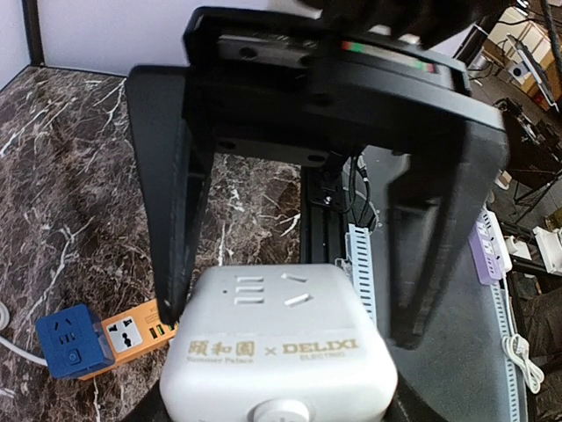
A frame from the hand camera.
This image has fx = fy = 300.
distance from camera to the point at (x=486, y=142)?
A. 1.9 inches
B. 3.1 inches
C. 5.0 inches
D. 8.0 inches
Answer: B
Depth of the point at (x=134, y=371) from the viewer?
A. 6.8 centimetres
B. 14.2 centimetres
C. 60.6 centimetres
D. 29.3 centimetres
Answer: D
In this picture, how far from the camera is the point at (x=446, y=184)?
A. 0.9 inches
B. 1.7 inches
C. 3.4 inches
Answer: C
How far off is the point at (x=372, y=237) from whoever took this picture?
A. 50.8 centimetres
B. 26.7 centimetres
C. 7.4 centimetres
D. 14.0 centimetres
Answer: A
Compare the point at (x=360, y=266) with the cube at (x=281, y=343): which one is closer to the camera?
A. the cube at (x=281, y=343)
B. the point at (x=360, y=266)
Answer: A
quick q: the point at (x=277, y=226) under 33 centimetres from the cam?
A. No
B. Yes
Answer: A
